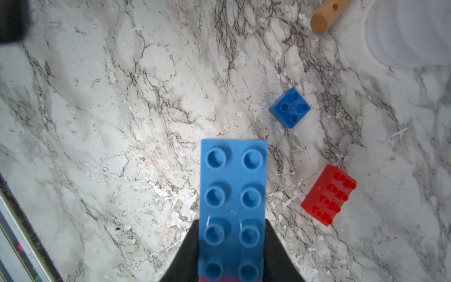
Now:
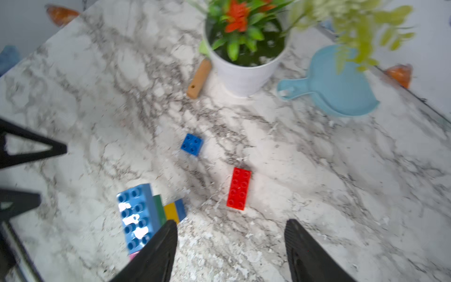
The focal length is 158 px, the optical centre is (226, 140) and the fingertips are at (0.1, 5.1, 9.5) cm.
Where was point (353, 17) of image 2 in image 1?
out of view
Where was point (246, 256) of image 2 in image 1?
[299, 269]
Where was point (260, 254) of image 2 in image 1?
[315, 272]
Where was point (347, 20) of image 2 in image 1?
out of view
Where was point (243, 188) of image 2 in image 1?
[342, 201]
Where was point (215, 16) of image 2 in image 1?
out of view
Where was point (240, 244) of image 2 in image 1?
[298, 255]
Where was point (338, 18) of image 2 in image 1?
out of view
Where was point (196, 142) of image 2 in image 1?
[304, 109]
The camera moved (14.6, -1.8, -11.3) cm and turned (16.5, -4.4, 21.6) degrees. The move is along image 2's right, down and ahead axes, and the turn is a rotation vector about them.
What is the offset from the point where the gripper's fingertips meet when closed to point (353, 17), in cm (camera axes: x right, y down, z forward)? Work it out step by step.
Same point in image 1: out of view, so can't triangulate
Depth ≈ 16.4 cm
Right of the camera ≈ 13.2 cm
Down from the camera ≈ -11.9 cm
From the fingertips = (right, down, depth) - fingertips = (13.2, -11.9, 16.4) - (0.1, 5.1, 9.5) = (13.1, -17.0, 6.9) cm
Between the fingers? no
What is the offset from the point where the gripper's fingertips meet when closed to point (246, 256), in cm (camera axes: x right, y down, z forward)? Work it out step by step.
Same point in image 1: (299, 269)
Lens distortion: small
Corrected for the turn = (299, 269) rotated by (-16.5, 4.4, -21.6) degrees = (414, 322)
Disparity in x = 414 - 246 = 168 px
Pixels from centre = 414 - 226 = 188 px
Depth = (focal length × move right - pixels from centre × move ahead) / disparity = (158 × 14.6 - 188 × (-11.3)) / 168 = (2306.8 - (-2124.4)) / 168 = 4431.2 / 168 = 26.4 cm
Right of the camera ≈ 3.3 cm
Down from the camera ≈ 18.2 cm
From the fingertips = (right, down, depth) - fingertips = (3.3, 18.2, 26.4) - (0.1, 5.1, 9.5) = (3.2, 13.1, 16.9) cm
Between the fingers? no
